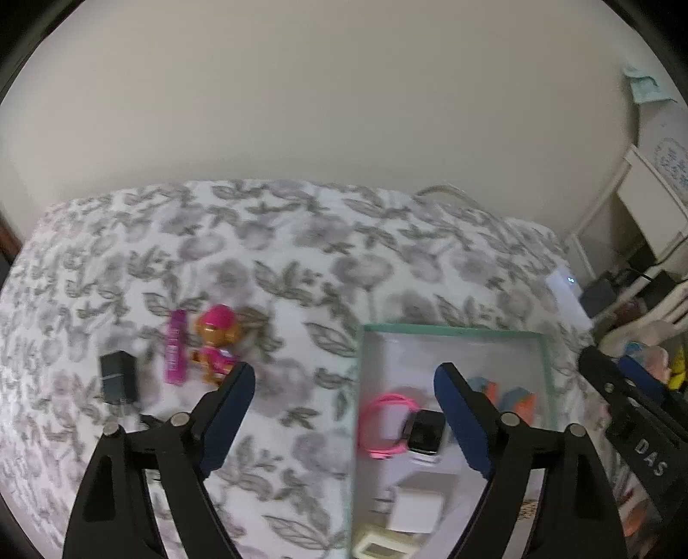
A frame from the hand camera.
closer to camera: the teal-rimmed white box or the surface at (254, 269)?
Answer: the teal-rimmed white box
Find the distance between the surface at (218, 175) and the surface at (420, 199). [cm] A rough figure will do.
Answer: 35 centimeters
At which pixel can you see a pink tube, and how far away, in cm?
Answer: (176, 346), 23 centimeters
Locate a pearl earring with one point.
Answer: The camera can't see the pearl earring from here.
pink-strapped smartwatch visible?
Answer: yes
